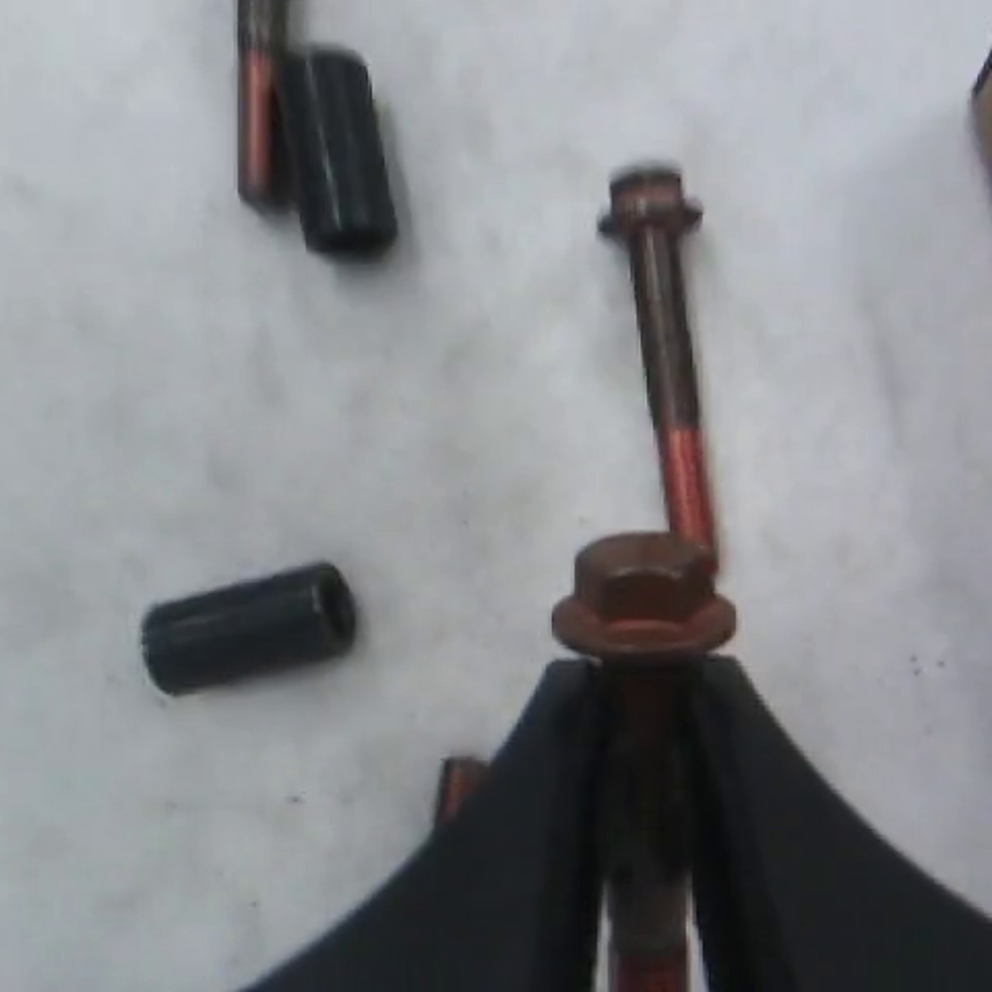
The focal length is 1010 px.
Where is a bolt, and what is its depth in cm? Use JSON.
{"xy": [645, 602], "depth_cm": 10.2}
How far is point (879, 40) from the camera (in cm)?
20.0
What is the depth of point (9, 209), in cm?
21.4
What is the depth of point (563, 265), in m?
0.203
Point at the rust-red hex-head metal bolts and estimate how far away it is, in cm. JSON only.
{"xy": [670, 352], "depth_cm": 19.1}
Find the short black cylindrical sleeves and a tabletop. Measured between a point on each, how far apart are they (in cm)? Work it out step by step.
Short black cylindrical sleeves: at (246, 627), depth ≈ 18.9 cm
Tabletop: at (391, 416), depth ≈ 20.5 cm
Gap in the image plane ≈ 4.6 cm
Depth gap = 20.5 - 18.9 = 1.6 cm
Straight-line distance = sqrt(gap in the image plane^2 + depth gap^2) = sqrt(4.6^2 + 1.6^2) = 4.9 cm
